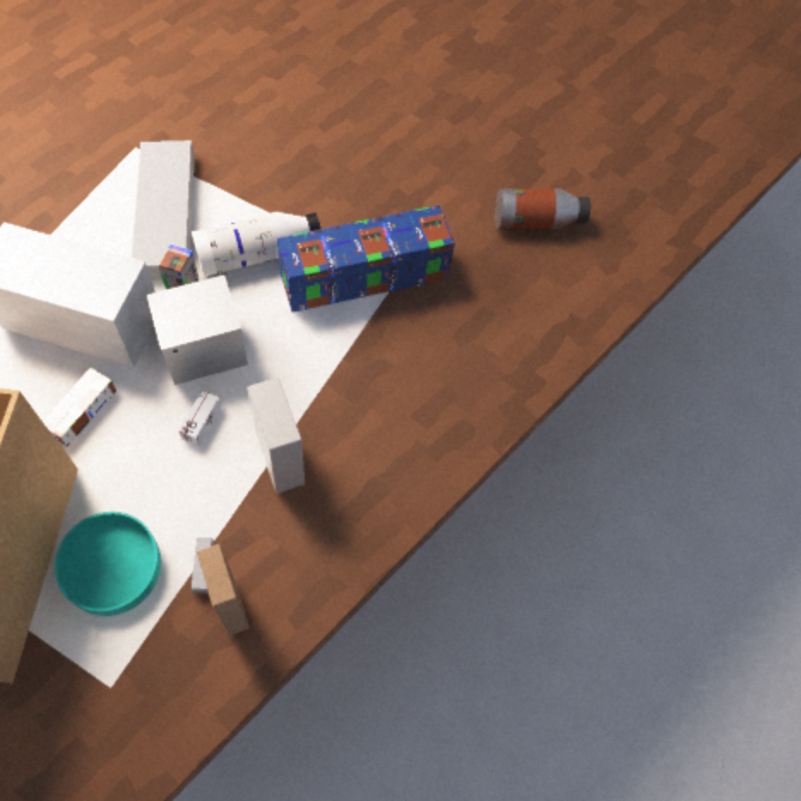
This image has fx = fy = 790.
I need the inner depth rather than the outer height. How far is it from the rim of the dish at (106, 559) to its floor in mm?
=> 19
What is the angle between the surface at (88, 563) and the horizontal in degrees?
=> 0
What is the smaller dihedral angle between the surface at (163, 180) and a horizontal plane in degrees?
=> 0
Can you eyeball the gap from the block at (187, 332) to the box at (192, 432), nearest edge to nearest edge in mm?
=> 27
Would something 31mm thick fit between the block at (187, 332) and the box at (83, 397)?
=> Yes.
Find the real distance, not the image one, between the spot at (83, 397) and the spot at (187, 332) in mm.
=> 131
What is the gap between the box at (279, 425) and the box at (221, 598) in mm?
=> 95
